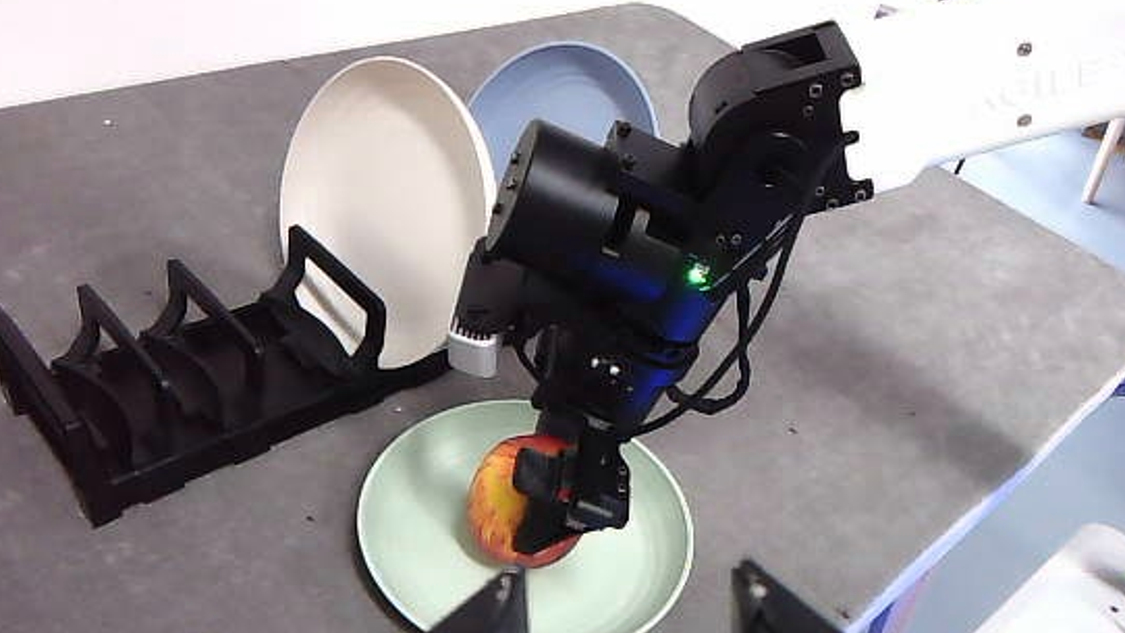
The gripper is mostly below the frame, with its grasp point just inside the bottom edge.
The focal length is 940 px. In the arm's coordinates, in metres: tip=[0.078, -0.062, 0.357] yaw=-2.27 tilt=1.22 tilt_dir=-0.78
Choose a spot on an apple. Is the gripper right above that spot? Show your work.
Apple: pixel (499, 505)
Where the gripper would land: below the picture
Gap right in the picture ≈ -0.017 m
Gap up in the picture ≈ 0.275 m
Picture right, in the arm's axes = (cos(yaw), sin(yaw)) = (cos(-2.27), sin(-2.27)) = (-0.644, -0.765)
Picture up, in the arm's axes = (-sin(yaw), cos(yaw)) = (0.765, -0.644)
Move = gap right × picture right + gap up × picture up = -0.017 × (-0.644, -0.765) + 0.275 × (0.765, -0.644) = (0.221, -0.164) m
New position = tip + move = (0.078, -0.062) + (0.221, -0.164) = (0.299, -0.226) m
Length of the move = √(0.221² + (-0.164)²) = 0.275 m
Lined up (within 0.02 m)? 0.275 ≥ 0.02, so no
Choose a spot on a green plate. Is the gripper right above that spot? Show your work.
Green plate: pixel (613, 588)
Where the gripper would land: below the picture
Gap right in the picture ≈ 0.056 m
Gap up in the picture ≈ 0.276 m
Picture right, in the arm's axes = (cos(yaw), sin(yaw)) = (cos(-2.27), sin(-2.27)) = (-0.644, -0.765)
Picture up, in the arm's axes = (-sin(yaw), cos(yaw)) = (0.765, -0.644)
Move = gap right × picture right + gap up × picture up = 0.056 × (-0.644, -0.765) + 0.276 × (0.765, -0.644) = (0.175, -0.221) m
New position = tip + move = (0.078, -0.062) + (0.175, -0.221) = (0.253, -0.283) m
Length of the move = √(0.175² + (-0.221)²) = 0.282 m
Lined up (within 0.02 m)? 0.282 ≥ 0.02, so no
